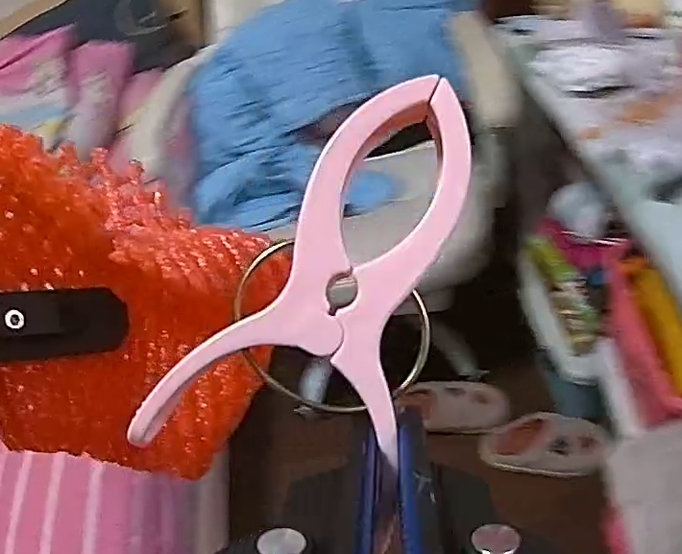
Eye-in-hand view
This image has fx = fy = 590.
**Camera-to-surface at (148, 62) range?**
The depth is 144.4 cm.

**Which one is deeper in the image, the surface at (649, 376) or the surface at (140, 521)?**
The surface at (140, 521), by depth.

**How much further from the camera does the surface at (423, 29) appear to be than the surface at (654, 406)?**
Just about 40.8 cm.

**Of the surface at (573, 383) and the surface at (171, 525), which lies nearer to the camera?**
The closer one is the surface at (171, 525).

